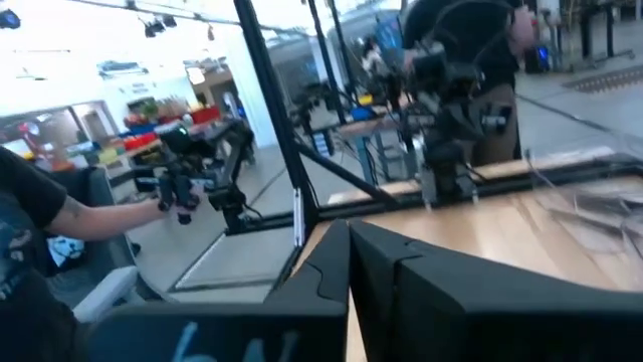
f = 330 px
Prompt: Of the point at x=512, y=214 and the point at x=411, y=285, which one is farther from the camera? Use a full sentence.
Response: As for the point at x=411, y=285 and the point at x=512, y=214, the farther away is the point at x=512, y=214.

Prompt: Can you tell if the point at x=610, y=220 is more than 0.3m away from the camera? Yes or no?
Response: Yes

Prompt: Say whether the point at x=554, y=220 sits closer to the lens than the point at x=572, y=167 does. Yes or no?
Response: Yes

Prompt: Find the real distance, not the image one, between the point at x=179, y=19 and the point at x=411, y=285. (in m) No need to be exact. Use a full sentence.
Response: distance from the point at x=179, y=19 to the point at x=411, y=285 is roughly 4.96m

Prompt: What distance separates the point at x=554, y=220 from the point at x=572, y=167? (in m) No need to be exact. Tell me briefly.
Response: Straight-line distance, the point at x=554, y=220 to the point at x=572, y=167: 0.21m.

